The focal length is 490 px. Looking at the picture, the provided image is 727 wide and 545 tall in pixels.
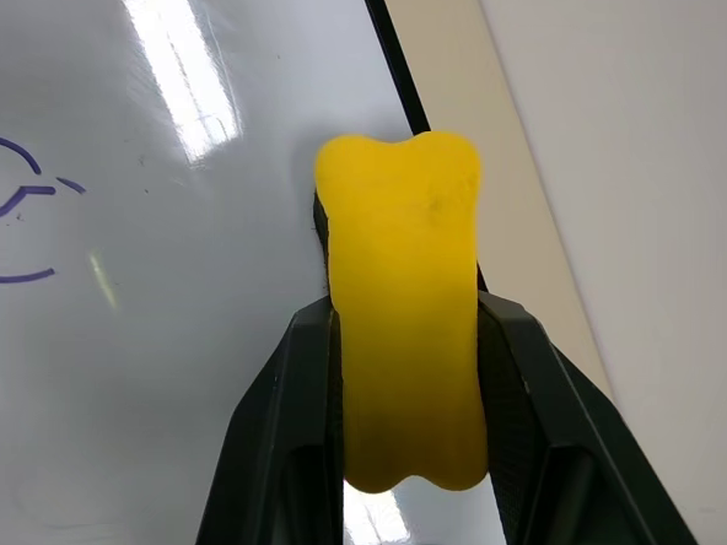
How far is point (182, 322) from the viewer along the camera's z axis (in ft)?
0.351

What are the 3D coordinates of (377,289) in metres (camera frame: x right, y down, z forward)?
(0.003, 0.003, 0.089)

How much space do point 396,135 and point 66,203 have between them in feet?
0.244

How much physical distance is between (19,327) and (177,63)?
0.066 m

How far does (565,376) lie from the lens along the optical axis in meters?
0.070

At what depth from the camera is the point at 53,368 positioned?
103 mm

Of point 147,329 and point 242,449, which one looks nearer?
point 242,449

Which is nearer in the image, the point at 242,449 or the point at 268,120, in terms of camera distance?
the point at 242,449

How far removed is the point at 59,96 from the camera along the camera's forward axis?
99 mm

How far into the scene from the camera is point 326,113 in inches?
4.39

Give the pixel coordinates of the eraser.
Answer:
(399, 307)

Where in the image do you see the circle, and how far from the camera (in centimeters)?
(6,209), 9.9 centimeters

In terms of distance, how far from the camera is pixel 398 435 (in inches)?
3.32

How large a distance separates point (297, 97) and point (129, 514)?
10.1cm

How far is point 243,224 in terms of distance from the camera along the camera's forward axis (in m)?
0.109

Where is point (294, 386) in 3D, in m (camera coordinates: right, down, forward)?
(-0.010, 0.016, 0.069)

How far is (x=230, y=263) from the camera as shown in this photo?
0.357ft

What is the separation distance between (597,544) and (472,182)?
0.204 ft

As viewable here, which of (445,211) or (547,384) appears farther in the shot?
(445,211)
